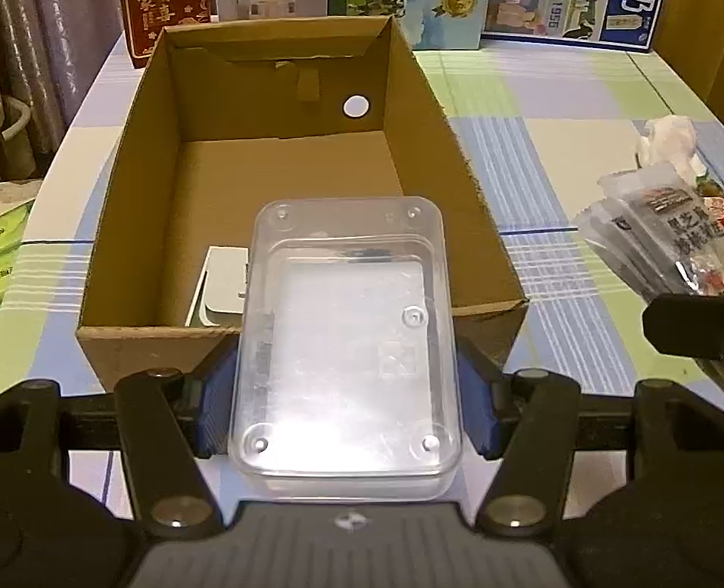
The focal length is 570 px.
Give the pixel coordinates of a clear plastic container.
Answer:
(345, 336)

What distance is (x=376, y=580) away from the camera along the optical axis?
0.180ft

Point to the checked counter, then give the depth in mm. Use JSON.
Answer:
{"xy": [556, 121], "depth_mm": 601}

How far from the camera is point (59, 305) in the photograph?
406 millimetres

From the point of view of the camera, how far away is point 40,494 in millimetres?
61

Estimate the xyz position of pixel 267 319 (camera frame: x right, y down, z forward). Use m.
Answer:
(-0.024, 0.007, 0.142)

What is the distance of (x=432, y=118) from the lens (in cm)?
38.7

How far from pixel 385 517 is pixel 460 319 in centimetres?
20.1

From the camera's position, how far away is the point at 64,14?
4.475ft

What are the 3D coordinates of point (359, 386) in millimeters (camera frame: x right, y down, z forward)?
(-1, 22, 131)

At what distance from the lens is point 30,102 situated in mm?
1505

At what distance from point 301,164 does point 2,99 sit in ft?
4.73

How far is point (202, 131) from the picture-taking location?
534 millimetres

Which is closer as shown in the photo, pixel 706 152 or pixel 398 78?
pixel 398 78

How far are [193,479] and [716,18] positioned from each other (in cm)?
112.0

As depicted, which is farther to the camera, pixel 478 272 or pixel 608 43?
pixel 608 43

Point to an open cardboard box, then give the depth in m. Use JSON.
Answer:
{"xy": [288, 152], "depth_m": 0.536}

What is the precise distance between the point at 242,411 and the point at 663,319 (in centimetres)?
12.2

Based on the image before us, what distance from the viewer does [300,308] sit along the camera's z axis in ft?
0.47

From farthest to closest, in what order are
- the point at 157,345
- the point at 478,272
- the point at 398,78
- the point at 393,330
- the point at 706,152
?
the point at 706,152 > the point at 398,78 > the point at 478,272 > the point at 157,345 > the point at 393,330
